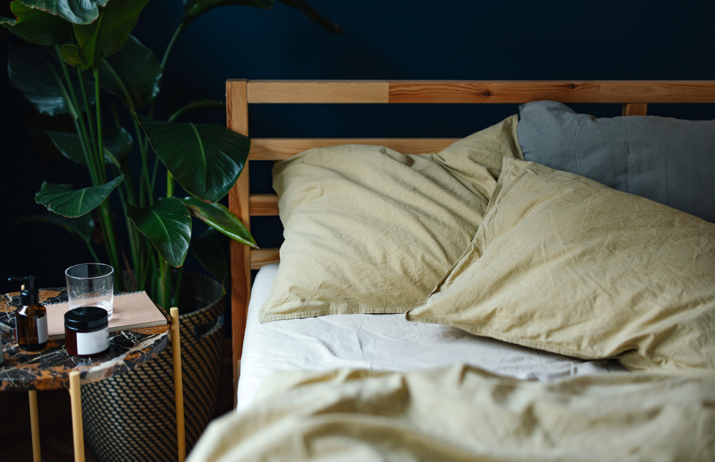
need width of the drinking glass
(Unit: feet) 0.3
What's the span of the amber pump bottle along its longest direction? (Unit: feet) 0.4
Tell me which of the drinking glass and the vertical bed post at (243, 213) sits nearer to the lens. drinking glass
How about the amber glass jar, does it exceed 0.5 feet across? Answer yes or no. no
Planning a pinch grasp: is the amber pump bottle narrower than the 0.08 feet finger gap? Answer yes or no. no
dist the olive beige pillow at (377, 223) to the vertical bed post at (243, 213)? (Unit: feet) 1.4
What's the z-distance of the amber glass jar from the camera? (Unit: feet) 3.9
